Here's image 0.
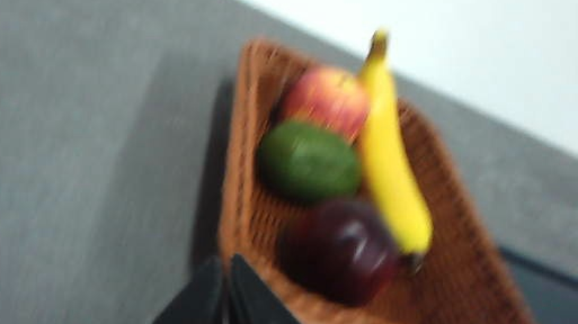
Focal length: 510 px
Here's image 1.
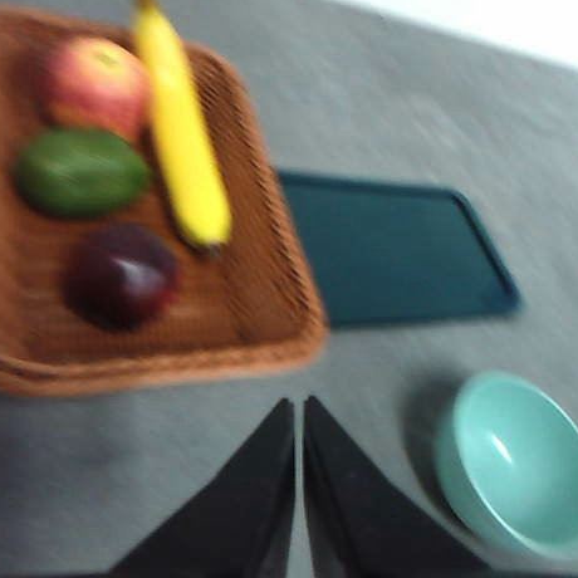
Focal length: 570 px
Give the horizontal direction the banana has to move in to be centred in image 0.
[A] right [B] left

[B]

